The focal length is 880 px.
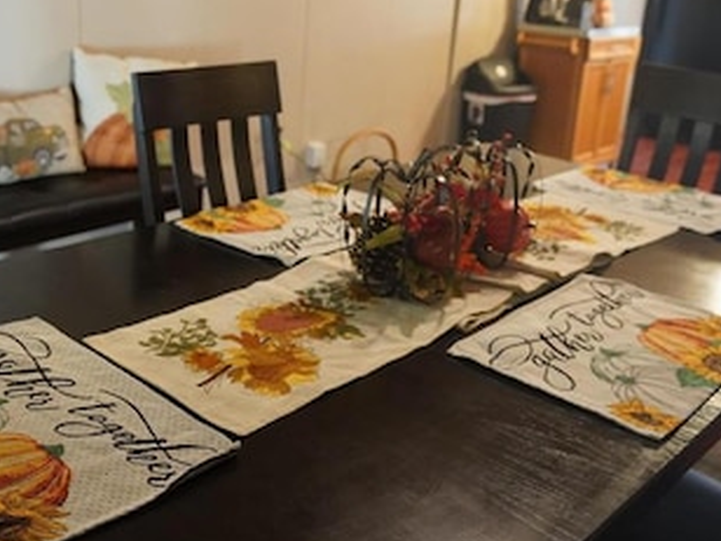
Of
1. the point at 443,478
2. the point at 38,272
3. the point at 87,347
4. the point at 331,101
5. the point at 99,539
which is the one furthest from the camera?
the point at 331,101

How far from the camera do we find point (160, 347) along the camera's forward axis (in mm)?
1156

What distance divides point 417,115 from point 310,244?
3079 mm

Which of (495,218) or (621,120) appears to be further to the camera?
(621,120)

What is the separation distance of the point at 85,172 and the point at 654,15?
490cm

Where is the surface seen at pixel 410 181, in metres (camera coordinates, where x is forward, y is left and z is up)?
(1.38, -0.08, 0.14)

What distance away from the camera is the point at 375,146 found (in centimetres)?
439

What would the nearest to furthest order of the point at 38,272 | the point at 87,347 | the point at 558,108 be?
1. the point at 87,347
2. the point at 38,272
3. the point at 558,108

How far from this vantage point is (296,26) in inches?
144

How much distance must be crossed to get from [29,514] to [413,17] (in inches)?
151

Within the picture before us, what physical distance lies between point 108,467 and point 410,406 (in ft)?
1.24

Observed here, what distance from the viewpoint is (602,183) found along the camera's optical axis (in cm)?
214

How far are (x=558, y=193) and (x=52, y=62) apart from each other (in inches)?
67.9

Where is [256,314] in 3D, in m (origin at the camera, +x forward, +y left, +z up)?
(1.28, 0.15, -0.06)

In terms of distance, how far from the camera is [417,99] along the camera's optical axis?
4521mm

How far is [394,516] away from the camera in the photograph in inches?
34.7

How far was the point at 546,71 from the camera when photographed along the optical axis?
494 cm

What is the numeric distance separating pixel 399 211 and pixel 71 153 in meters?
1.65

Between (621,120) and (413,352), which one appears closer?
(413,352)

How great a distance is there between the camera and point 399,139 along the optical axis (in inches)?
176

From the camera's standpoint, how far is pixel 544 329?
132 cm

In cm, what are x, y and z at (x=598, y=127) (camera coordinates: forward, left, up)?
(511, -134, 82)

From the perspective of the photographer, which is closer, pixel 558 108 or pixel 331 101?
pixel 331 101
